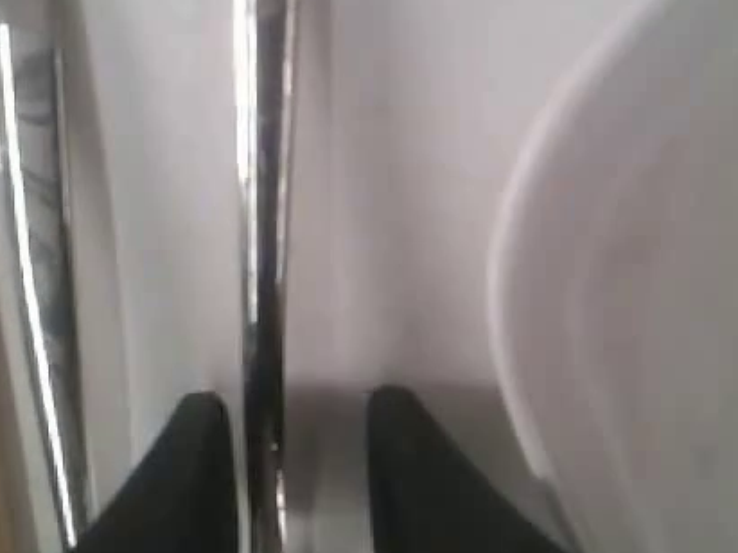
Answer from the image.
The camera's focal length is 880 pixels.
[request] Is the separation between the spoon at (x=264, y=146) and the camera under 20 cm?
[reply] yep
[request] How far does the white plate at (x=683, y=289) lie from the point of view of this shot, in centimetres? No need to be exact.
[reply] Looks like 12 cm.
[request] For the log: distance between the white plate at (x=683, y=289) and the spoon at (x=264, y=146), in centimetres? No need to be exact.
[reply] About 6 cm, straight-line.
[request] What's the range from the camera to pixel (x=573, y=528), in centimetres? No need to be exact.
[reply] 13 cm.
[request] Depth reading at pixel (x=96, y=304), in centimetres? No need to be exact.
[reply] Looks like 12 cm.
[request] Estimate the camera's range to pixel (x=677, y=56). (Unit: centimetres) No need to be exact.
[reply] Its depth is about 11 cm.
